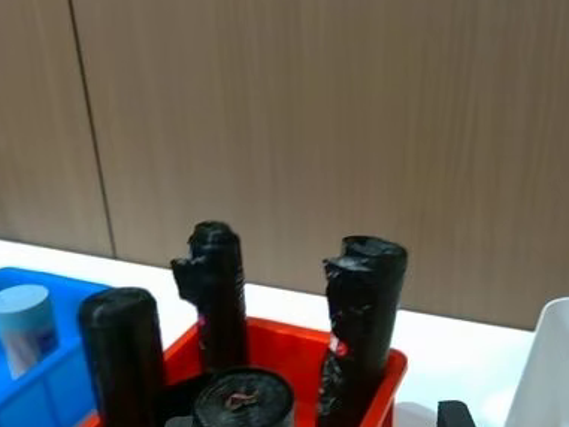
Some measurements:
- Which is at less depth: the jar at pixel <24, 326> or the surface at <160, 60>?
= jar at pixel <24, 326>
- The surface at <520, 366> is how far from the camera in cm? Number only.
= 53.1
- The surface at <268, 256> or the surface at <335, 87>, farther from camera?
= surface at <268, 256>
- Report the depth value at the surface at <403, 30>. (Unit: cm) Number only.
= 53.4
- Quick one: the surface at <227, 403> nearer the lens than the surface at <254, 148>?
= Yes.
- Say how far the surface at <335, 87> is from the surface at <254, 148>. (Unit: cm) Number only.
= 11.4
